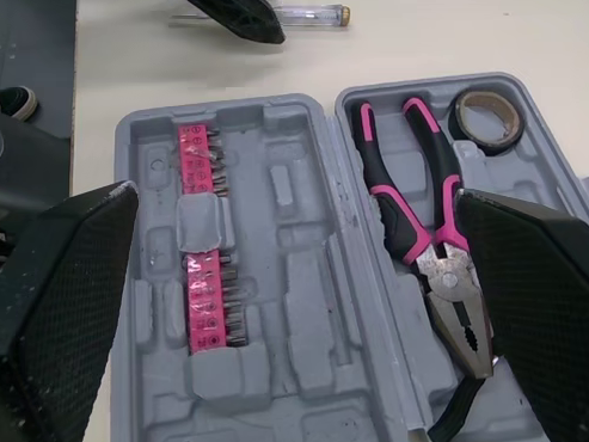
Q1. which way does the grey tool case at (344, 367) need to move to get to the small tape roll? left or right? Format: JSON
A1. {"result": "right"}

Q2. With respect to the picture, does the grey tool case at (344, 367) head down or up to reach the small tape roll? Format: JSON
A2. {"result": "up"}

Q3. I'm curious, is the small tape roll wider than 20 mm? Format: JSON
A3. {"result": true}

